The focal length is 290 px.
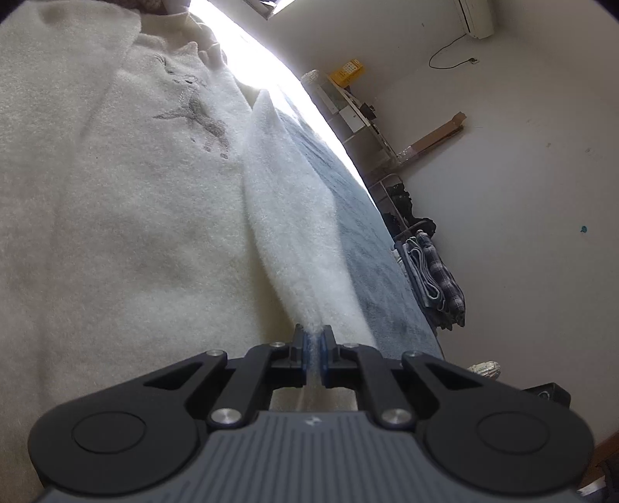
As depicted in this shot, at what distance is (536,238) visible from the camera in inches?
56.24

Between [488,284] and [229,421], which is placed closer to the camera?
[229,421]

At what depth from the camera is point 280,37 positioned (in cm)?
169.1

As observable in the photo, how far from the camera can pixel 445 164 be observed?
186.9 centimetres

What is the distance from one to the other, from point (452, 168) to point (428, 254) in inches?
56.71

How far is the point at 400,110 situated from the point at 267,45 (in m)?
1.238

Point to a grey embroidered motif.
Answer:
(193,115)

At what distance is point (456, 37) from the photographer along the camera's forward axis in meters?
1.907

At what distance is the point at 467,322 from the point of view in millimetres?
1609

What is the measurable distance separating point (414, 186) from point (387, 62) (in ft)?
4.096

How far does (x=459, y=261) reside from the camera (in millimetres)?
1704

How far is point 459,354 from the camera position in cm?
159.9

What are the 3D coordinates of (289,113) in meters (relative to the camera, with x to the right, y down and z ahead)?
(-0.055, -0.358, 0.620)

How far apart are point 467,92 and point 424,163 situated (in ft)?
2.708

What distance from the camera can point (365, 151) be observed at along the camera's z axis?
6.455ft

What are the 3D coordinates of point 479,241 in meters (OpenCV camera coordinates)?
(1.080, -0.153, 1.646)

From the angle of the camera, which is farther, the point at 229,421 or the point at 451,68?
the point at 451,68
